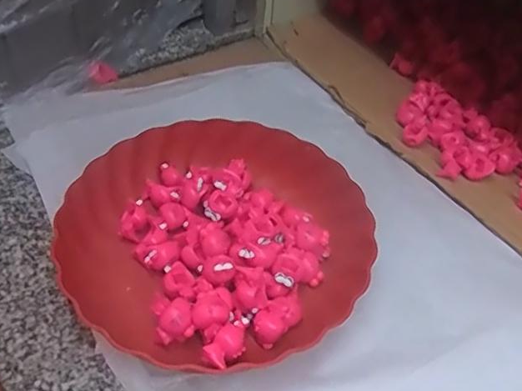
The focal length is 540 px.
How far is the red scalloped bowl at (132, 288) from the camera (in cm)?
45.0
